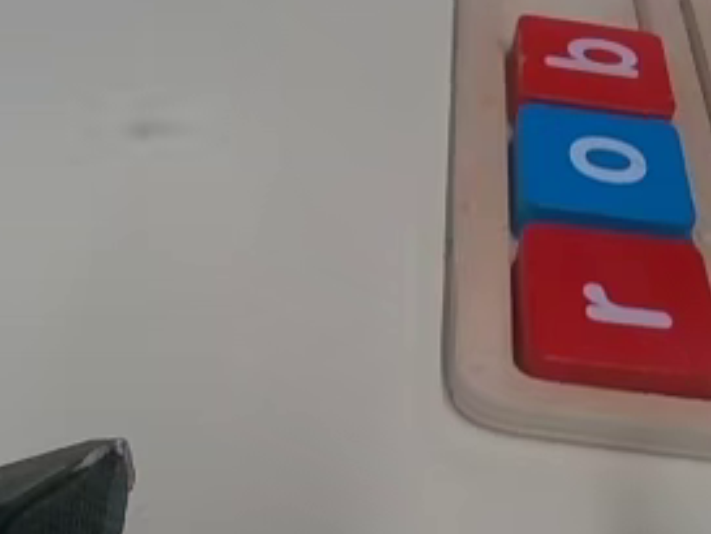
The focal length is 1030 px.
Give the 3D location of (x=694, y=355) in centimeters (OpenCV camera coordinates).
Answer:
(5.8, 1.5, 17.4)

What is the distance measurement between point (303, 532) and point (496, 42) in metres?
0.142

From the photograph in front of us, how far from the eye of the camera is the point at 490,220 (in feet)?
0.671

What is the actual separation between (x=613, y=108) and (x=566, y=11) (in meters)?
0.057

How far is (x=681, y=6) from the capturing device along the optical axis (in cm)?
27.6

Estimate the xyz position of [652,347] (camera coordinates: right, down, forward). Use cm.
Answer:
(5.1, 1.4, 17.4)

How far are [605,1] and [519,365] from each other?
0.453 ft

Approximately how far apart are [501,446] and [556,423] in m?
0.010

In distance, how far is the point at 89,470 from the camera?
0.312 ft

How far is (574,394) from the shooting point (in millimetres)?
173

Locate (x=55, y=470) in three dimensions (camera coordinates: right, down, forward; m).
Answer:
(-0.026, 0.018, 0.090)

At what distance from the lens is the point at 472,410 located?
17.2 cm

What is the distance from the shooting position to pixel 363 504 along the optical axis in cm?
16.1

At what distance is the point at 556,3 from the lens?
10.69 inches

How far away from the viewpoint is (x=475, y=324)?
184 mm

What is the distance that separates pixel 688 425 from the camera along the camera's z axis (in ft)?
0.565

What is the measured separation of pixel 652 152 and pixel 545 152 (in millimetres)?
23
